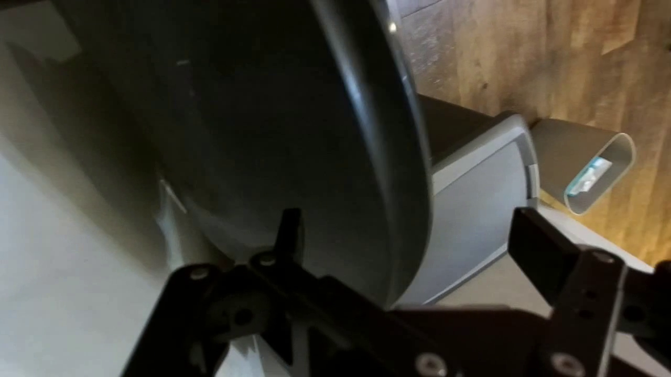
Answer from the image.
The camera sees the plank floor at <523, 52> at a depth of 1.30m.
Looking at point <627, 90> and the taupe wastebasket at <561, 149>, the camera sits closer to the taupe wastebasket at <561, 149>.
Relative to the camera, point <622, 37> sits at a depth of 1.46m.
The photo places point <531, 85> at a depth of 1.39m.
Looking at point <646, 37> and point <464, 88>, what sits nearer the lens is point <464, 88>.
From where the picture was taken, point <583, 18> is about 1.33m away.
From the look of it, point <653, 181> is 2.09m from the camera.
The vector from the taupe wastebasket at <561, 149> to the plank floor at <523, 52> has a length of 0.36m.
